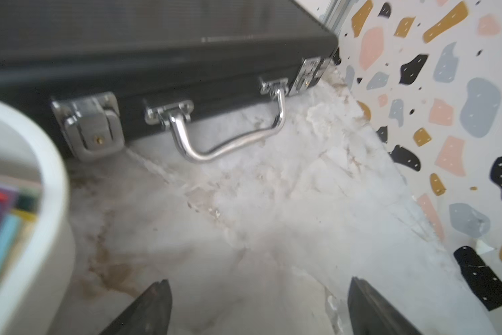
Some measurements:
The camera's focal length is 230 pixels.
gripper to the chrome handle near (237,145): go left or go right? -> left
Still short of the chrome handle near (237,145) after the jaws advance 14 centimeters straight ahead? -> no
